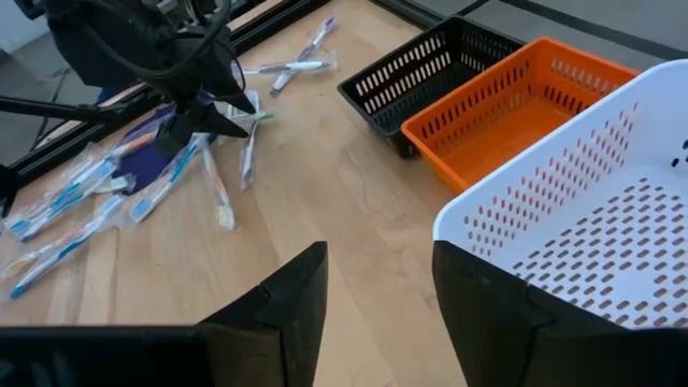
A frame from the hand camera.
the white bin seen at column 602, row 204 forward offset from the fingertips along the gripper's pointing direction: 5.5 inches
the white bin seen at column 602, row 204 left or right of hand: right
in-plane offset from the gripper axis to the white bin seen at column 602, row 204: 7.0 inches to the right and 1.6 inches down
